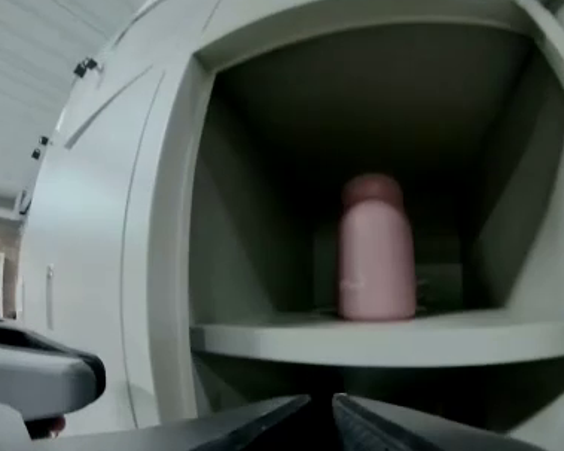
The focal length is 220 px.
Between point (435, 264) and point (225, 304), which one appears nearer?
point (225, 304)

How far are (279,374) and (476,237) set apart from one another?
397 millimetres

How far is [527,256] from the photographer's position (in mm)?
156

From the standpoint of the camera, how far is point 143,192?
14.2 centimetres

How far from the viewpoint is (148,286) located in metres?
0.121

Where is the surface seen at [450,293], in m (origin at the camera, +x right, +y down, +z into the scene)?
(0.335, 0.122, 0.357)

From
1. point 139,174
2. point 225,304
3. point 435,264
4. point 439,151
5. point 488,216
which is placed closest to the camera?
point 139,174

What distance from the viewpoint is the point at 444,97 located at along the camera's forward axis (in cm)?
20.6

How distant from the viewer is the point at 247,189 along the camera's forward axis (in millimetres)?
282

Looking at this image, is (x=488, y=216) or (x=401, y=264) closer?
(x=401, y=264)

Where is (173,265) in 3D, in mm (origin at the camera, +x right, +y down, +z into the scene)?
(-68, 22, 136)

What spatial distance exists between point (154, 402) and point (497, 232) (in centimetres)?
40.6

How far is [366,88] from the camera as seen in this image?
21.9cm

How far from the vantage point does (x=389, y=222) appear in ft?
0.607

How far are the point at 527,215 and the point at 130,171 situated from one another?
36.5 cm

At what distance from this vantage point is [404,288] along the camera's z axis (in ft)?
0.547

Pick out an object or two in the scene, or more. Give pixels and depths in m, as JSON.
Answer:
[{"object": "shelf", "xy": [411, 338], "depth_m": 0.101}]

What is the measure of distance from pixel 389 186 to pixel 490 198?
0.664ft
